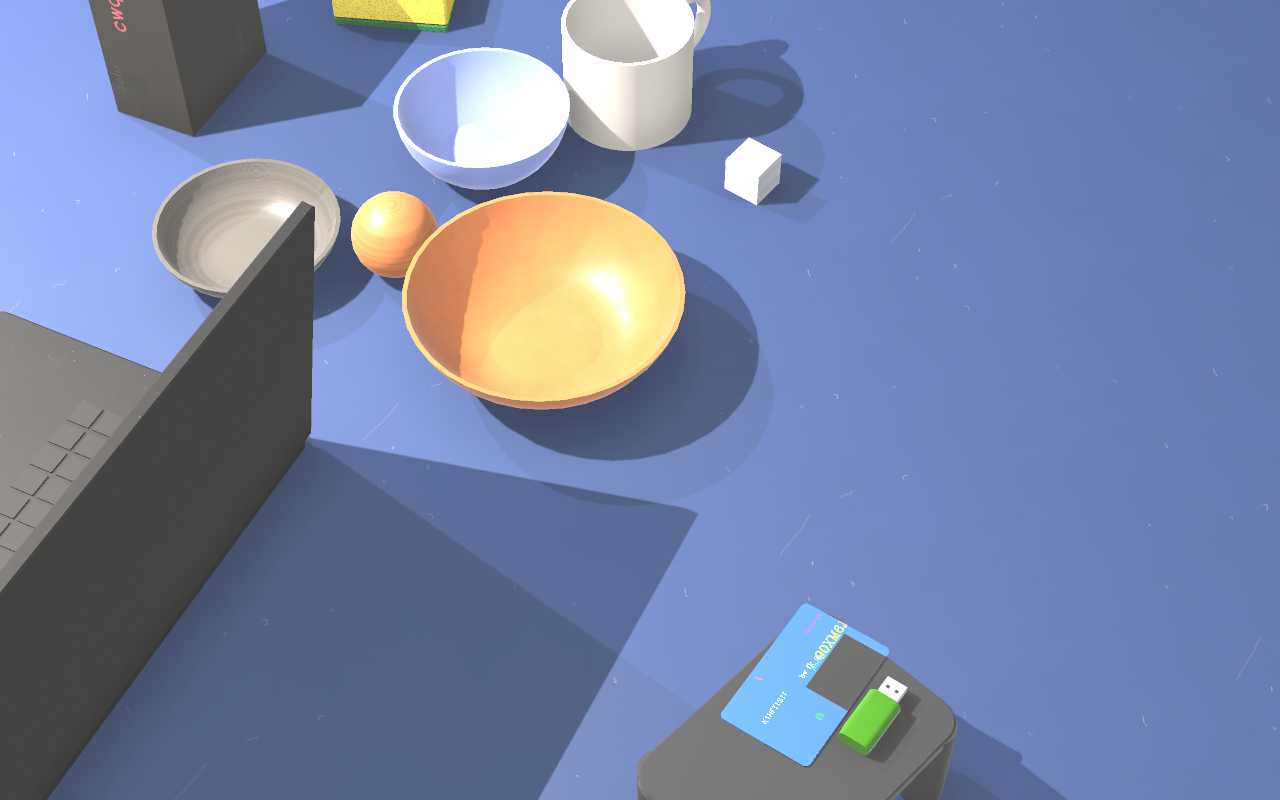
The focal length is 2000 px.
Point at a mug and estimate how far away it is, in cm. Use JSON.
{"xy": [630, 90], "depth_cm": 136.2}
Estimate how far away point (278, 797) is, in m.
1.086
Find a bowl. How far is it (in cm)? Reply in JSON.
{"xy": [543, 299], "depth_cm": 131.1}
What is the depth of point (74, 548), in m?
0.962
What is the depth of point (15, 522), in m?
1.187
